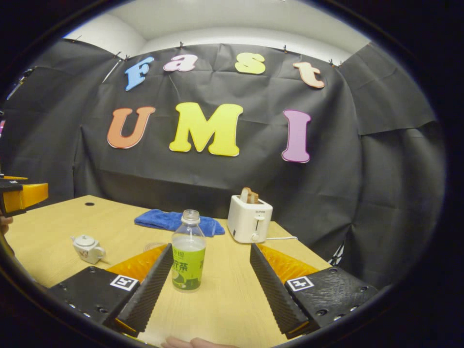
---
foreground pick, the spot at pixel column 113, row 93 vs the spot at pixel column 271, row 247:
The spot at pixel column 271, row 247
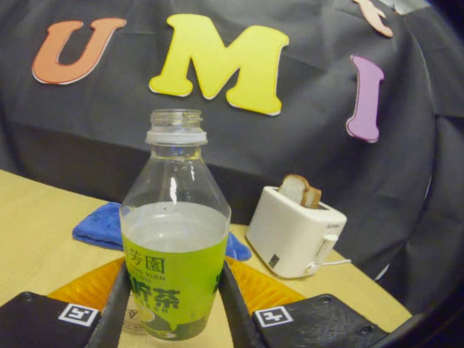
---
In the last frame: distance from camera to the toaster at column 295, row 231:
388mm
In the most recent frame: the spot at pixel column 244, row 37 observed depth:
508mm
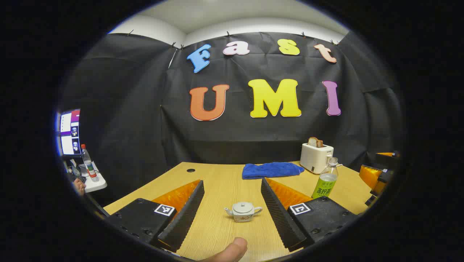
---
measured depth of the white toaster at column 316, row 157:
453mm
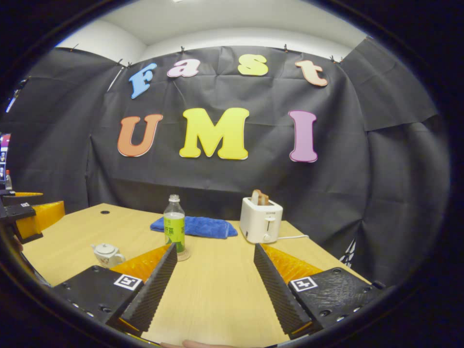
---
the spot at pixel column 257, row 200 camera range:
620mm
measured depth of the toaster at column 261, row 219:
522mm
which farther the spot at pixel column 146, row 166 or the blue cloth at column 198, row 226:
The spot at pixel column 146, row 166
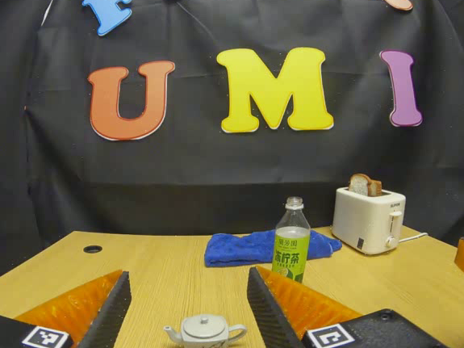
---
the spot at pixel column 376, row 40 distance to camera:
694mm
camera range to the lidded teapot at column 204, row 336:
239mm
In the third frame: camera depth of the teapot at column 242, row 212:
212mm
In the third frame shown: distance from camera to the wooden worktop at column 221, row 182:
492mm
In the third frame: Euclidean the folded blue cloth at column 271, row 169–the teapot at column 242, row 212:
385mm
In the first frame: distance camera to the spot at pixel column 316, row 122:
705mm
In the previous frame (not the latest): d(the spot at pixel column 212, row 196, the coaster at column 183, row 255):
419mm
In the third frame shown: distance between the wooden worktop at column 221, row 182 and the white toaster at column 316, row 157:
486mm
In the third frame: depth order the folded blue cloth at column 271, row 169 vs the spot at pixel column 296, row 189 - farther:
The folded blue cloth at column 271, row 169
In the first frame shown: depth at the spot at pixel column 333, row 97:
688mm
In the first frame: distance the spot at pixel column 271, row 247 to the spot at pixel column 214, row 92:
904mm
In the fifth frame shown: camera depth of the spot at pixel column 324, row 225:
766mm
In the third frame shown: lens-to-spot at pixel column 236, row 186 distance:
451mm
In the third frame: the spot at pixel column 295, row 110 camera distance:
650mm
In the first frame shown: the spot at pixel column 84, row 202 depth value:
557mm
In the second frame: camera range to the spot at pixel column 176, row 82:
516mm
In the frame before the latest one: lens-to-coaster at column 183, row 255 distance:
399mm
